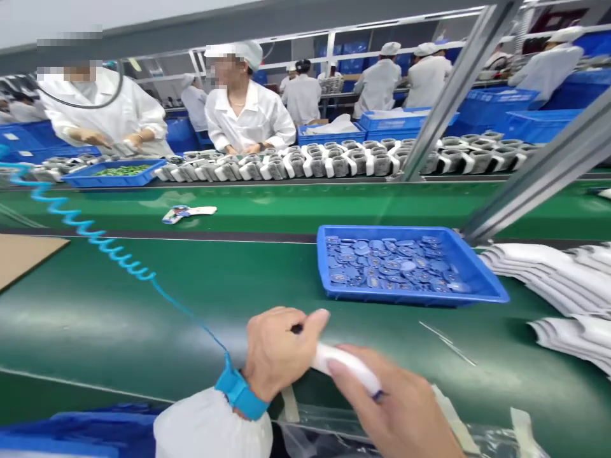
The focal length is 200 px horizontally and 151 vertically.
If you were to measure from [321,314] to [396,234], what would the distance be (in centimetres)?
29.3

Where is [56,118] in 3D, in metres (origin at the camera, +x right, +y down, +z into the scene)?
(-1.113, -0.663, 0.683)

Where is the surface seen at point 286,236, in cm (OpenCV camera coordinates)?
(-4.5, 2.2, 45.4)

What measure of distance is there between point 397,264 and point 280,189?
0.565 m

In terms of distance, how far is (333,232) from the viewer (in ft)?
1.460

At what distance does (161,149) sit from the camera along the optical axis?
982 mm

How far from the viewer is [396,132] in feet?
5.897

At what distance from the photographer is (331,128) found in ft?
5.988

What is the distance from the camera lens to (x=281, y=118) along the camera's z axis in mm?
1012

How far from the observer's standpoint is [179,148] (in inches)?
101.88

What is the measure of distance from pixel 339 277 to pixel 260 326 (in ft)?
0.632

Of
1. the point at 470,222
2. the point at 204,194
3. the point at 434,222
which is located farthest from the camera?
the point at 434,222

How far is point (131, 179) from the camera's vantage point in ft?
2.239

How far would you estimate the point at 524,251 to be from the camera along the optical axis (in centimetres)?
42.8

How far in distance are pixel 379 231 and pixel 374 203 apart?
0.423 m

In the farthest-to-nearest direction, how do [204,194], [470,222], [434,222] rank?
[434,222], [204,194], [470,222]

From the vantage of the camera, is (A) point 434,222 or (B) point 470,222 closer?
(B) point 470,222

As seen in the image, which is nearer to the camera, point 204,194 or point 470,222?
point 470,222

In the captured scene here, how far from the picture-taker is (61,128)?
710 mm

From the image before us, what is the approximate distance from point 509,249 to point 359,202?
48.5 cm

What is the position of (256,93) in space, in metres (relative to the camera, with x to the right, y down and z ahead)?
(-0.231, -0.847, 0.884)

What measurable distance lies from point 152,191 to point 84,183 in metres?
0.270
